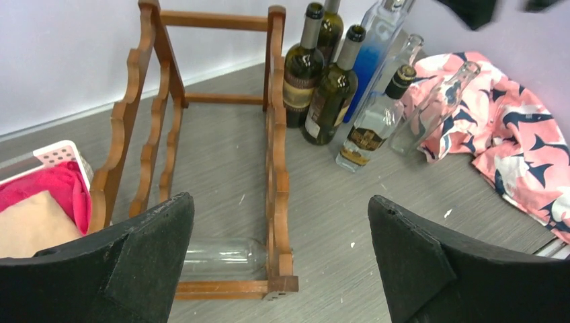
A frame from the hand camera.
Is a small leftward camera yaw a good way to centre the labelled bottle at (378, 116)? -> No
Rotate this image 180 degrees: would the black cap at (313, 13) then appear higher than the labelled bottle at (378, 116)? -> No
